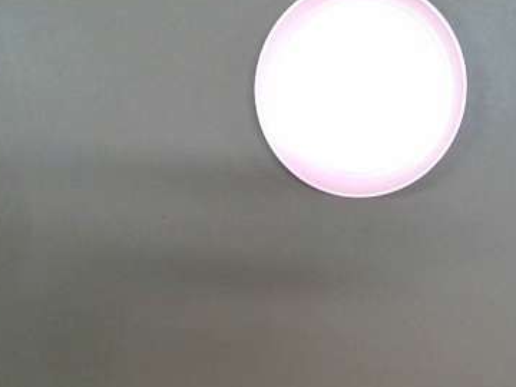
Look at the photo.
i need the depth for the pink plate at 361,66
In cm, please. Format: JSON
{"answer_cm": 52.3}
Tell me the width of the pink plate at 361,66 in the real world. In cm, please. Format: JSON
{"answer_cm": 19.6}
